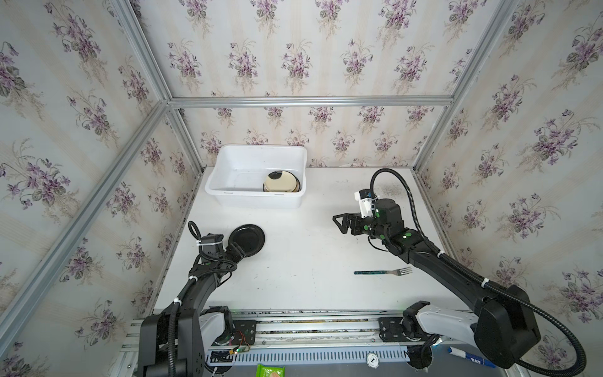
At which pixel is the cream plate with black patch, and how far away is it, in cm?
(277, 181), 110.3 cm
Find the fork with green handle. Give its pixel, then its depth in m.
(403, 270), 0.872 m
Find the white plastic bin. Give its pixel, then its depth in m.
(236, 179), 1.190 m
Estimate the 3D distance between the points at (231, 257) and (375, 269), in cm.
53.9
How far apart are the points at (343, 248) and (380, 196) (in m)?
0.346
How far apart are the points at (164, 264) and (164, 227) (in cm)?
15.2
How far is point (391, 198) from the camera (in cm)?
112.3
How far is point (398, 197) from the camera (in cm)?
112.8
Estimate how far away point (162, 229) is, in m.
0.948
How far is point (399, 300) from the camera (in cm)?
82.0
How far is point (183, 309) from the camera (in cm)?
44.4
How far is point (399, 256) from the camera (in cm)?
61.5
